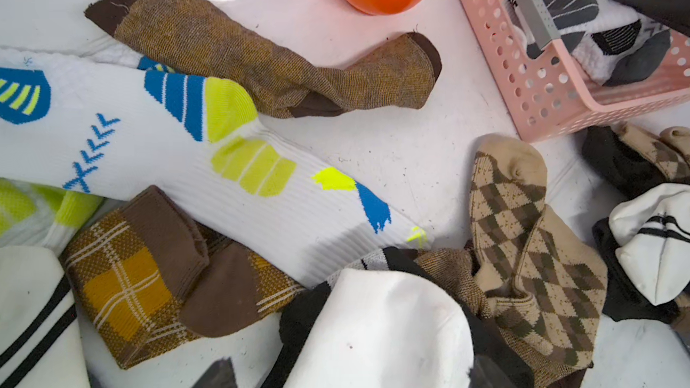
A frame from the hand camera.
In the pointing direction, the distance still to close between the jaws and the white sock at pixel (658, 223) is seven inches.
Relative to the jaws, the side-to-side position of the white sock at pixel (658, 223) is eleven inches right.
